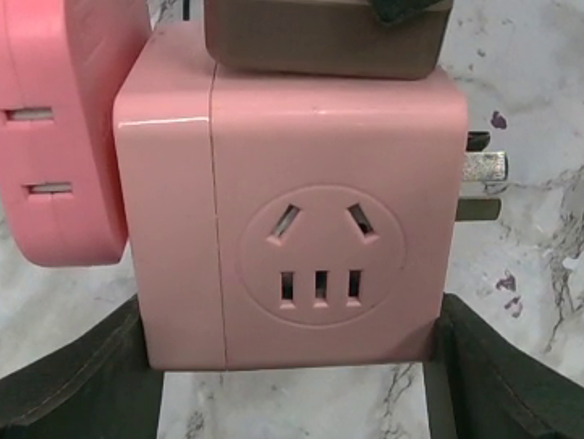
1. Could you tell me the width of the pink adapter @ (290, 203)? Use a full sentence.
From the image, the width of the pink adapter @ (290, 203) is estimated at 58 millimetres.
